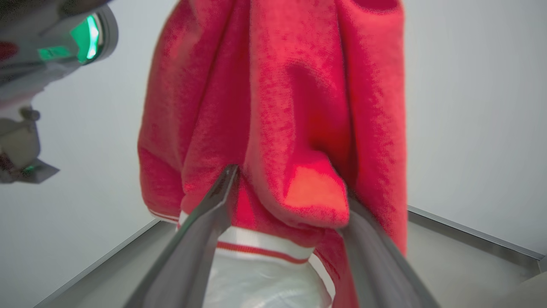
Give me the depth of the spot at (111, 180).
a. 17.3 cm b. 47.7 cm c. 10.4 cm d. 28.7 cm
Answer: b.
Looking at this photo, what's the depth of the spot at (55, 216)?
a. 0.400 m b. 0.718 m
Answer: a.
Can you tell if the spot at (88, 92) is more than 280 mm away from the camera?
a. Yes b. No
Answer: a.
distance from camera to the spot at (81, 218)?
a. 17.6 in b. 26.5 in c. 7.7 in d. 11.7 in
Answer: a.
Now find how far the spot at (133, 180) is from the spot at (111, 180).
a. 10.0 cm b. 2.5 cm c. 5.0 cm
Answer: c.
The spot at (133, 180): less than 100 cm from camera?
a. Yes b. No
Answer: a.
